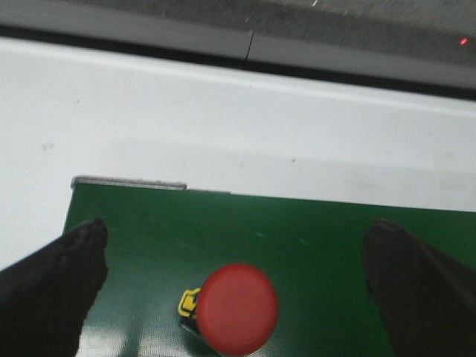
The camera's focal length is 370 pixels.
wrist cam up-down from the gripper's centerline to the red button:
Down by 4 centimeters.
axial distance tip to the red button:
3 centimeters.
